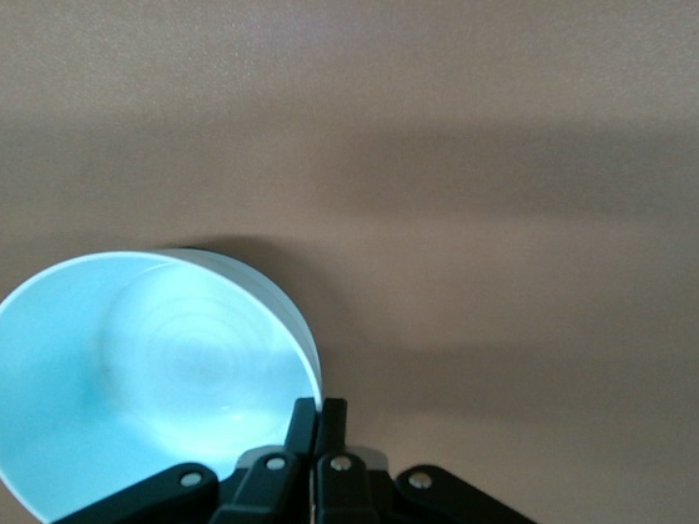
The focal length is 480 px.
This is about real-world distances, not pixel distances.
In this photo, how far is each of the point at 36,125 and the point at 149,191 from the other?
44 millimetres

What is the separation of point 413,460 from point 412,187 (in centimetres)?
11.3

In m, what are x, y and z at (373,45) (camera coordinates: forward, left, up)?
(0.156, -0.008, 0.071)

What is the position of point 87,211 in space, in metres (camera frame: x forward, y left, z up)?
(0.177, 0.096, 0.019)

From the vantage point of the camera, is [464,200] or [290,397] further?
[290,397]

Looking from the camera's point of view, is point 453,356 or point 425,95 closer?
point 425,95

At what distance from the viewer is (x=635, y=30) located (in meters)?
0.151

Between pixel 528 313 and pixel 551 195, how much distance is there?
45 mm

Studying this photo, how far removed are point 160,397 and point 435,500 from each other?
13.4cm

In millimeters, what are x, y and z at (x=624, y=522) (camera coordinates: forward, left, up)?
(203, -117, -110)

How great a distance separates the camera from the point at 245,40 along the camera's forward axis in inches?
6.17

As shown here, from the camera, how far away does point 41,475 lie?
16.6 centimetres

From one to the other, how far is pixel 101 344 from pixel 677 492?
0.242 meters

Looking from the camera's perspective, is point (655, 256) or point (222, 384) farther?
point (222, 384)

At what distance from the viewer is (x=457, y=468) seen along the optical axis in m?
0.201

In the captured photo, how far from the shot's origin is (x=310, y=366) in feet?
0.489

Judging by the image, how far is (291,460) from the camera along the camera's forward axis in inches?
4.71

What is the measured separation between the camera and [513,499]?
20.3 centimetres

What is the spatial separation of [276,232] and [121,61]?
7.7cm

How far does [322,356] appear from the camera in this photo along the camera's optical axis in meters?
0.189

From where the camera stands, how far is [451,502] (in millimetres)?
103
